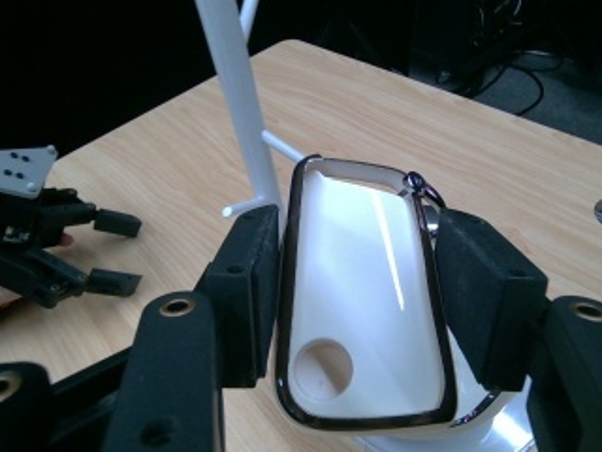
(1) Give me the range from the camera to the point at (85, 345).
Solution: 345 mm
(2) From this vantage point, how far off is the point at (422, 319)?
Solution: 95 mm
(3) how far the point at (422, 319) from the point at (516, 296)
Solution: 27 mm
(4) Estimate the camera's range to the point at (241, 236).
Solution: 90 mm
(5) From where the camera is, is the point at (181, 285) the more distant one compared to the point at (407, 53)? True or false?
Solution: false
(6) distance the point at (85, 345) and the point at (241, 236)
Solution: 318 mm
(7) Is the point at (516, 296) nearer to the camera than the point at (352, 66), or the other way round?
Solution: the point at (516, 296)
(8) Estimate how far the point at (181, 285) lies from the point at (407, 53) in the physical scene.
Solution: 1361 mm
